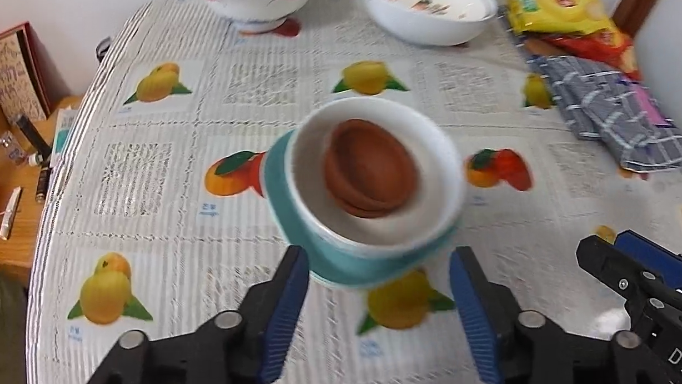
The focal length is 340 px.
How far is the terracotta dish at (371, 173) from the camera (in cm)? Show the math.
Actual size ≈ 7.0 cm
Edges: (335, 127), (397, 209)
Apparent size = √((397 − 335)² + (209 − 127)²) = 103 px
Depth = focal length × actual size / apparent size = 340 × 7.0 / 103 = 23.1 cm
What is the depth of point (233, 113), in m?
0.33
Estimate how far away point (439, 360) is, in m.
0.23
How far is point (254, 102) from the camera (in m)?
0.34
